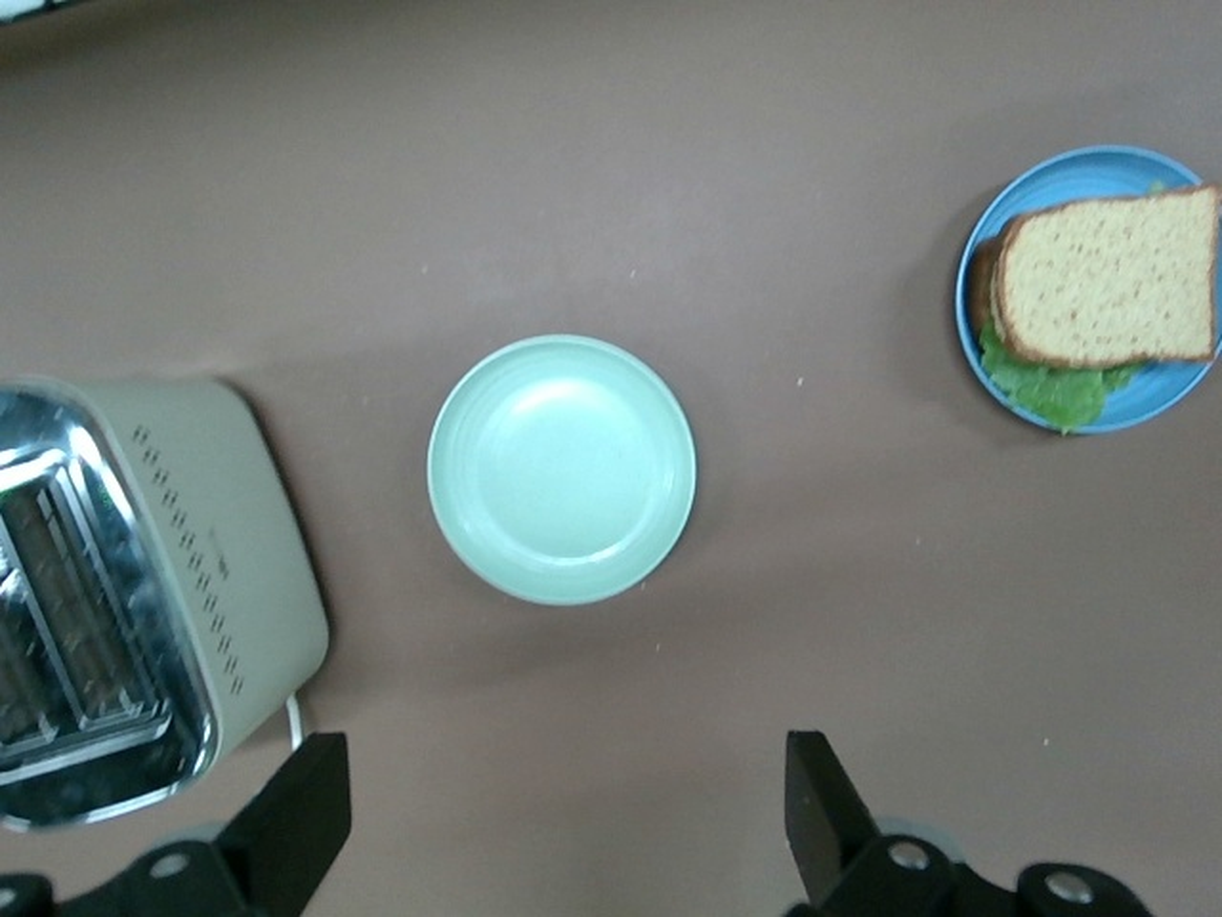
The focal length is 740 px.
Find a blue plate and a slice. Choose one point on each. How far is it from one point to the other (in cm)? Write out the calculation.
Blue plate: at (1096, 170), depth ≈ 52.4 cm
Slice: at (1104, 281), depth ≈ 48.4 cm
Offset across the image ≈ 9.2 cm
Depth offset = 52.4 − 48.4 = 4.0 cm
Total distance = √(offset across the image² + depth offset²) = √(9.2² + 4.0²) = 10.0 cm
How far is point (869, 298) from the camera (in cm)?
54.6
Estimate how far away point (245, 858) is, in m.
0.112
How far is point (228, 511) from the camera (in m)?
0.479
